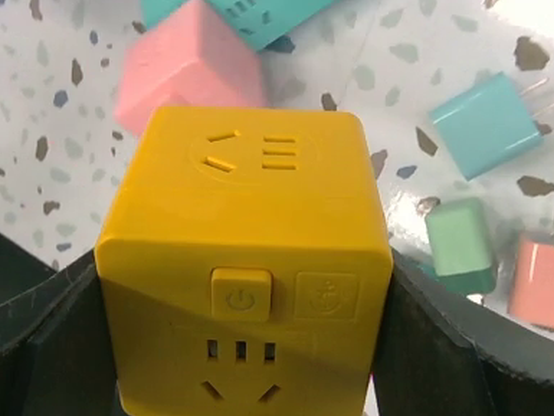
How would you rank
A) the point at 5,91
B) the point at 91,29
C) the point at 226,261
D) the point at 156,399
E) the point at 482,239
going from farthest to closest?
1. the point at 5,91
2. the point at 91,29
3. the point at 482,239
4. the point at 156,399
5. the point at 226,261

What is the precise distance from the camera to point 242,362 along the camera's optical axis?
0.407 ft

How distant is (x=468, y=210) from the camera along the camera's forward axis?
0.29 meters

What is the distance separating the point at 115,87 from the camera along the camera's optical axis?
15.87 inches

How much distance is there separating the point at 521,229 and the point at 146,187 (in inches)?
9.96

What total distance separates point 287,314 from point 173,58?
19.1 centimetres

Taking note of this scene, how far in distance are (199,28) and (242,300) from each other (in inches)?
7.81

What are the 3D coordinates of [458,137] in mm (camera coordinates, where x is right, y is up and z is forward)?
(93, 36, 293)

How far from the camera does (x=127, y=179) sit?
0.12 meters

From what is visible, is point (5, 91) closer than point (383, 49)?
No

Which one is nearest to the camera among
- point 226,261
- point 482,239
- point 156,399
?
point 226,261

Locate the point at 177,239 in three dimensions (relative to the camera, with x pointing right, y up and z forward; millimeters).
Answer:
(-19, -6, 108)

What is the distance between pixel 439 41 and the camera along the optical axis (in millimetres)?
313

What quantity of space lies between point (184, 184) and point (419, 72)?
0.767 feet

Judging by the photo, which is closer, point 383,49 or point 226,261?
point 226,261

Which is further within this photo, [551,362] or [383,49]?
[383,49]

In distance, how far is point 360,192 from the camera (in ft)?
0.41

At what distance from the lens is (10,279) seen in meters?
0.48

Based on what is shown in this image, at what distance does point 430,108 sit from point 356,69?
49mm

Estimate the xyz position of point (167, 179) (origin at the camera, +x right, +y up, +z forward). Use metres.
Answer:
(-0.024, 0.006, 0.123)

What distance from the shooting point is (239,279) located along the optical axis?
4.28 inches

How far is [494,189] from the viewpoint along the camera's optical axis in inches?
12.44

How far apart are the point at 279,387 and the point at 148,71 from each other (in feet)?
0.66
